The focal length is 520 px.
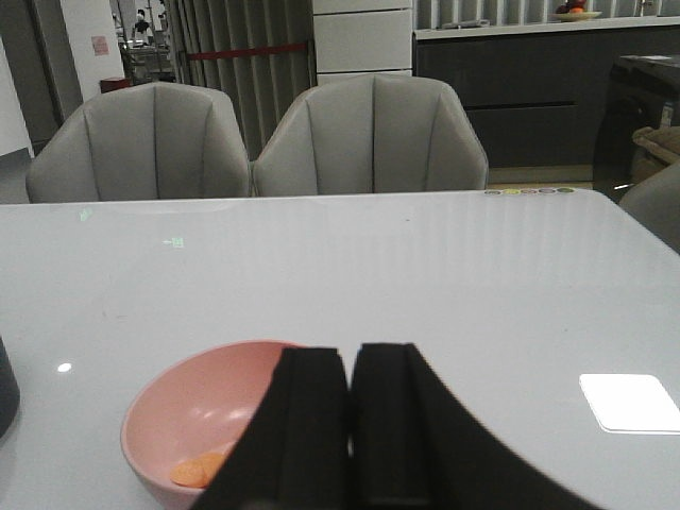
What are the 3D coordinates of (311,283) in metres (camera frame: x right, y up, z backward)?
(-0.029, -0.046, -0.598)

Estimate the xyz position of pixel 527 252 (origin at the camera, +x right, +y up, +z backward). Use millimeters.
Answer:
(234, -12, -644)

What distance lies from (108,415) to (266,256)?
0.303 metres

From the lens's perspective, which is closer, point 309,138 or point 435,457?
point 435,457

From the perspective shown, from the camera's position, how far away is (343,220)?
78.1 centimetres

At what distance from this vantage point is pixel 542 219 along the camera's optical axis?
73.9cm

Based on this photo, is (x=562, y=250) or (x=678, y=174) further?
(x=678, y=174)

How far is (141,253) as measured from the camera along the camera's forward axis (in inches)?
27.96

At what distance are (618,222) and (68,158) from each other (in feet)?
3.524

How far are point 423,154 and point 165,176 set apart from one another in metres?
0.593

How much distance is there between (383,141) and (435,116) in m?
0.126

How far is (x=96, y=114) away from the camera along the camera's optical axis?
118.6 cm

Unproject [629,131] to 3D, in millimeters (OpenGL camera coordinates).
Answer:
(1001, 382, -1806)

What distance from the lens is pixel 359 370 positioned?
10.7 centimetres

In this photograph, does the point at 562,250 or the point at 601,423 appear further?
the point at 562,250

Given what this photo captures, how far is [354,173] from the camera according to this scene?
3.854 feet

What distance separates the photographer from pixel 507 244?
0.667 m

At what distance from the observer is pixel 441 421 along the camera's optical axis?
8.4cm

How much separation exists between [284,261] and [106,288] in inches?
8.24

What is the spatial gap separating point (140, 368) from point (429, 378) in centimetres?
42.2

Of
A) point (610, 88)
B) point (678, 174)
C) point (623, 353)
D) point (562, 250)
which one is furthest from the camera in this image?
point (610, 88)

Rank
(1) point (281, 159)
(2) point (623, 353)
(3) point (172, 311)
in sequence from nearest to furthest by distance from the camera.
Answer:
(2) point (623, 353) → (3) point (172, 311) → (1) point (281, 159)

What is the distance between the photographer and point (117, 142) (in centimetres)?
119.7
